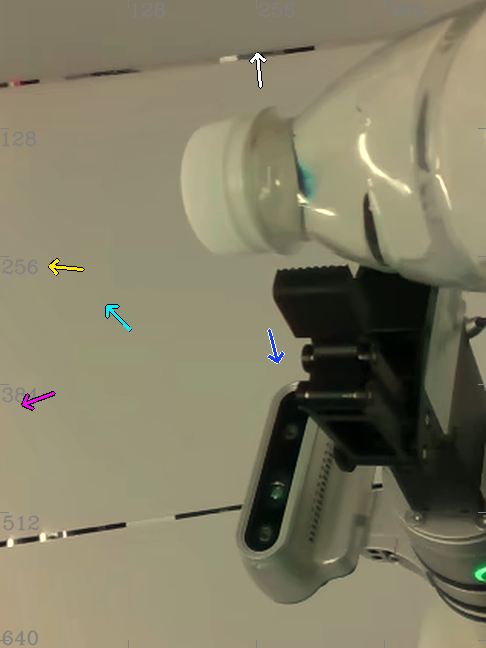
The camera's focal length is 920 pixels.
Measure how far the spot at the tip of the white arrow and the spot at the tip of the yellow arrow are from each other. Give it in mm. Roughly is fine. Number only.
269
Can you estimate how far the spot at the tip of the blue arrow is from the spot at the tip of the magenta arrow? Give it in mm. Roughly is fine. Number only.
220
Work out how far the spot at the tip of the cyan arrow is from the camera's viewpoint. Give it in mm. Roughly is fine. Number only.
806
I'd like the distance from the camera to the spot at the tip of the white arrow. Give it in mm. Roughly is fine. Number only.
854
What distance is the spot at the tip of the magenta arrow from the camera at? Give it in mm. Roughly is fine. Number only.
787
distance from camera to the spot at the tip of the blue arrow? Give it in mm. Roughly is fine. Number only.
804
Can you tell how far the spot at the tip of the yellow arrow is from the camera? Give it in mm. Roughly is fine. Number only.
811
